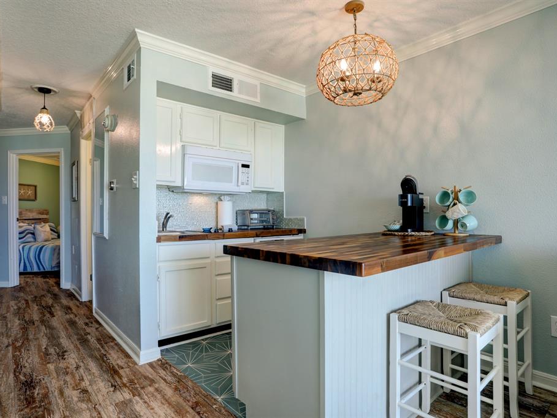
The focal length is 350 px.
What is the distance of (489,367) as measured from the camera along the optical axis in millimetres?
2295

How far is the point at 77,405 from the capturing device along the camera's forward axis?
191cm

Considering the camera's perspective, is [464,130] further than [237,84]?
No

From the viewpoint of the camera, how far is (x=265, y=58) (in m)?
2.88

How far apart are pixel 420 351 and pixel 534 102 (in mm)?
1661

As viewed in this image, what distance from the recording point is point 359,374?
4.76 feet

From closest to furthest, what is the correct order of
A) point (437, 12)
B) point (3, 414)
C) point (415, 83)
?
point (3, 414) < point (437, 12) < point (415, 83)

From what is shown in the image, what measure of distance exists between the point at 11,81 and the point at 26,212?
5389 mm

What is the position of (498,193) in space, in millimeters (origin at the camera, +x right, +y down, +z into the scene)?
(1427, -102, 2287)

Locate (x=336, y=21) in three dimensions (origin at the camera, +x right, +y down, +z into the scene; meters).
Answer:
(0.38, -1.25, 2.32)

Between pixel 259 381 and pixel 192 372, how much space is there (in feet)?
2.89

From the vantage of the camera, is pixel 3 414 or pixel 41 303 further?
pixel 41 303

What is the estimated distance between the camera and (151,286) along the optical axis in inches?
99.5

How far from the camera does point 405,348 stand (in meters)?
1.69

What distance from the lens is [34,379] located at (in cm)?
221

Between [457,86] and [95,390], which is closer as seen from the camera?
[95,390]

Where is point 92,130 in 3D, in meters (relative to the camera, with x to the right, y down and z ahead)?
(-2.00, -0.84, 3.66)

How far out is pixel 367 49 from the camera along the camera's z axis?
271 cm

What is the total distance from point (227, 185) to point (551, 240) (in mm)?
2504

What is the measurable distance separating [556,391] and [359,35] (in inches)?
92.1

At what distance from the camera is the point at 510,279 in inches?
88.9

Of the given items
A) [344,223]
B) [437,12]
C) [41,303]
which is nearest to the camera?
[437,12]

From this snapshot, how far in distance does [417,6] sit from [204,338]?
9.54 ft
